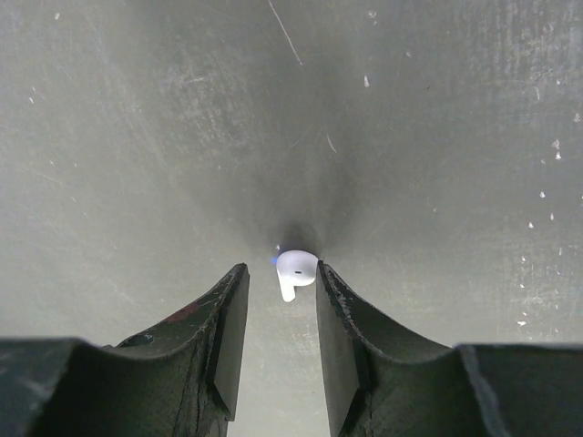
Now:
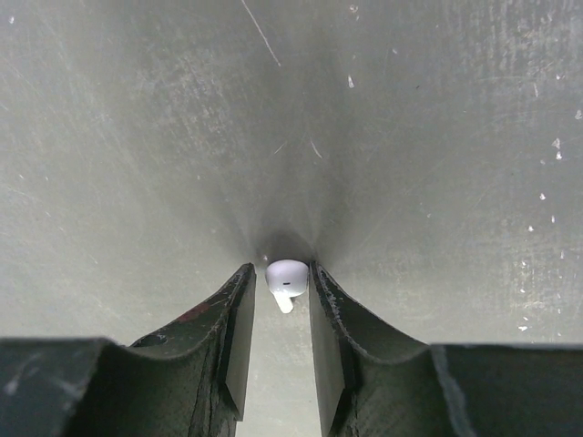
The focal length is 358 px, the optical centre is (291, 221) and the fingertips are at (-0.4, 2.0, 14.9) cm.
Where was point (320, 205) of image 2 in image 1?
[332, 197]
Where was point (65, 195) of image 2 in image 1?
[91, 181]
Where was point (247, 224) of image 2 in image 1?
[262, 214]
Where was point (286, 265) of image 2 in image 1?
[297, 255]
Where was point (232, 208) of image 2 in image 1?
[249, 197]
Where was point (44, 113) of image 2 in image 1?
[78, 103]
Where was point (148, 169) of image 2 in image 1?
[172, 158]
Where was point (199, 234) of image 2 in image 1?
[216, 222]
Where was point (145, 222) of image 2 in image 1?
[165, 209]
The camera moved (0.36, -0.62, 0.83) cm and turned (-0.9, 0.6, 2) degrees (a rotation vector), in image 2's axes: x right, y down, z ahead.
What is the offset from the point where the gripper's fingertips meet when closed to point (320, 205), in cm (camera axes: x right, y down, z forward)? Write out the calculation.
Match in image 1: (332, 197)
Lens distortion: small
Corrected for the turn = (332, 197) rotated by (0.9, -0.6, -2) degrees = (327, 190)
Disparity in y = 190 - 205 = -15 px
Pixels from centre = 190 - 221 = -31 px
Depth = (focal length × move down - pixels from centre × move ahead) / disparity = (358 × (-0.62) - (-31) × 0.83) / (-15) = (-221.96 - (-25.73)) / (-15) = -196.23 / (-15) = 13.1 cm
Right of the camera = (x - centre x) × depth / focal length = (320 - 291) × 13.1 / 358 = 1.1 cm
Down from the camera = (y - centre y) × depth / focal length = (205 - 221) × 13.1 / 358 = -0.6 cm
Offset = (right, down, depth) - fingertips = (1.1, -0.6, 13.1) - (-0.4, 2.0, 14.9) = (1.5, -2.6, -1.8) cm
Between the fingers? no
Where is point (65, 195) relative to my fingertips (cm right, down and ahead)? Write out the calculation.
Match in image 1: (91, 181)
Lens distortion: small
Corrected for the turn = (91, 181) rotated by (0.9, -0.6, -2) degrees = (84, 182)
Disparity in x = 84 - 65 = 19 px
Pixels from centre = 84 - 291 = -207 px
Depth = (focal length × move right - pixels from centre × move ahead) / disparity = (358 × 0.36 - (-207) × 0.83) / 19 = (128.88 - (-171.81)) / 19 = 300.69 / 19 = 15.8 cm
Right of the camera = (x - centre x) × depth / focal length = (65 - 291) × 15.8 / 358 = -10.0 cm
Down from the camera = (y - centre y) × depth / focal length = (195 - 221) × 15.8 / 358 = -1.1 cm
Offset = (right, down, depth) - fingertips = (-10.0, -1.1, 15.8) - (-0.4, 2.0, 14.9) = (-9.6, -3.1, 0.9) cm
Between the fingers? no
